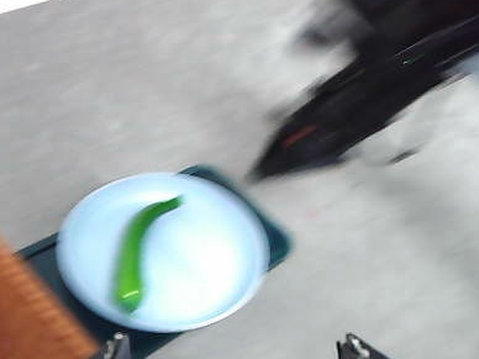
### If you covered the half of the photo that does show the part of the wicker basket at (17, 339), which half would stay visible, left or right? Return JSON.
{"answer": "right"}

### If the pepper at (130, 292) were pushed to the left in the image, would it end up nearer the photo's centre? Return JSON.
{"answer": "no"}

